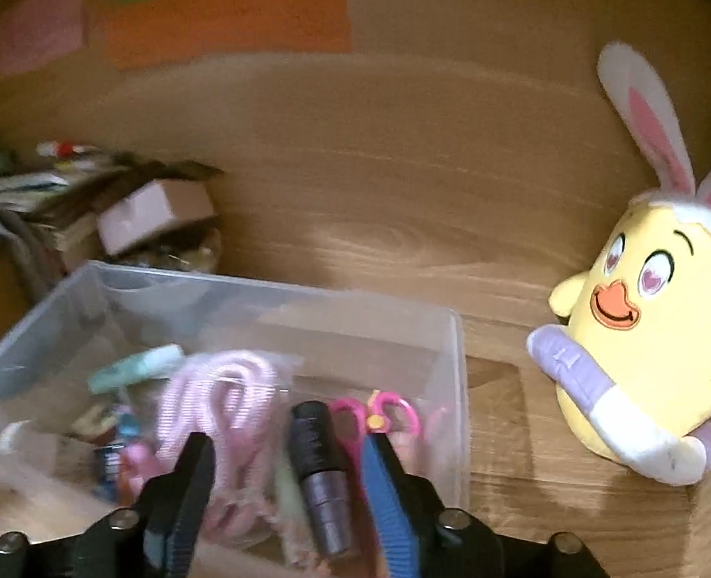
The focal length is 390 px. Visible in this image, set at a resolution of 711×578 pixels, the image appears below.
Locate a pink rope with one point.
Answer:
[223,396]

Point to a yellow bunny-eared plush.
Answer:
(671, 332)

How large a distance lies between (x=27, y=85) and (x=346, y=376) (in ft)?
1.432

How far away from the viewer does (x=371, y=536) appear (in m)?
0.166

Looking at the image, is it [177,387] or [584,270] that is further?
[584,270]

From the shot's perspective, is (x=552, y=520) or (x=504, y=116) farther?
(x=504, y=116)

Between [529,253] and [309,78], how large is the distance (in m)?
0.217

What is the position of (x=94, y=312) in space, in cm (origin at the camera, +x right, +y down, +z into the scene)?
(-19.3, 1.2, 24.8)

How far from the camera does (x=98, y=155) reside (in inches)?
11.42

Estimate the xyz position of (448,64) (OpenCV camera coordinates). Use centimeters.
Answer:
(7.1, -15.9, 24.2)

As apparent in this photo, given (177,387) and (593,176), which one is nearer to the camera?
(177,387)

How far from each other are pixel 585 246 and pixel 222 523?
323mm

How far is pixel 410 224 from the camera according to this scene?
0.313 metres

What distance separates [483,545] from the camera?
6.5cm

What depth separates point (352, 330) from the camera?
0.236 m

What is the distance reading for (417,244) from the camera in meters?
0.321

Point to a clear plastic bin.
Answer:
[460,383]

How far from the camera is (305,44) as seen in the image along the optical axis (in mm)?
248

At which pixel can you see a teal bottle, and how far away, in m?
(137,367), 0.236 m

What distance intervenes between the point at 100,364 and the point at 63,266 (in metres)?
0.090

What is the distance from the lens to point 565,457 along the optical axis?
22.6 centimetres

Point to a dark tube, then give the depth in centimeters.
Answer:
(322,473), 17.9 centimeters
